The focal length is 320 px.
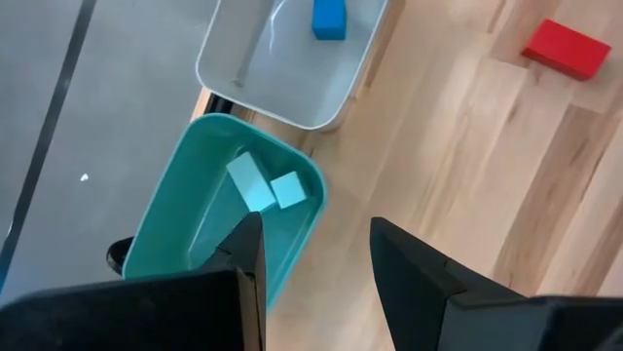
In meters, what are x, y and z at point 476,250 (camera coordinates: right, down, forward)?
(0.158, 0.069, 0.304)

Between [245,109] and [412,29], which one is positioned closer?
[412,29]

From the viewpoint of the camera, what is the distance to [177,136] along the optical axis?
1392 millimetres

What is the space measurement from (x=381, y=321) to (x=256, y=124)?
0.249 meters

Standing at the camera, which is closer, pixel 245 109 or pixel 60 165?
pixel 245 109

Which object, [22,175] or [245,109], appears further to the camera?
[22,175]

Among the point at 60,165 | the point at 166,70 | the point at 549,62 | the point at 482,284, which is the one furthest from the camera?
the point at 60,165

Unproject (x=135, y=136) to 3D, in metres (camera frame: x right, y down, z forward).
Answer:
(-0.812, -0.188, 1.431)

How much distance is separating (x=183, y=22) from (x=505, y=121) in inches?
57.39

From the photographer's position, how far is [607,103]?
0.282 meters

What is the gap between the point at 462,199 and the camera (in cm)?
30.7

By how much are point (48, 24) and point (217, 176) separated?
182.6 cm

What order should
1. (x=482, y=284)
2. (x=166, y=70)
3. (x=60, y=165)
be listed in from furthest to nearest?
(x=60, y=165) → (x=166, y=70) → (x=482, y=284)

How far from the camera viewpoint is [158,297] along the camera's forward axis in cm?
3.9

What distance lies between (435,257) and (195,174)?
29.3 centimetres

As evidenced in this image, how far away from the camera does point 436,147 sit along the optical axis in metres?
0.313

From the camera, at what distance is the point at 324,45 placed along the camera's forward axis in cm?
33.4

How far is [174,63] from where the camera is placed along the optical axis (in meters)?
1.387

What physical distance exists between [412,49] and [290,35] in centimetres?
13.0

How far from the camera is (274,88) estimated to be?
34.8cm

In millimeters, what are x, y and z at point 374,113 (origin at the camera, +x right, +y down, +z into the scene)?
(63, -67, 326)

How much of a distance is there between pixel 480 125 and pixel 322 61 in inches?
6.73

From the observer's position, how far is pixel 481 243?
11.93 inches
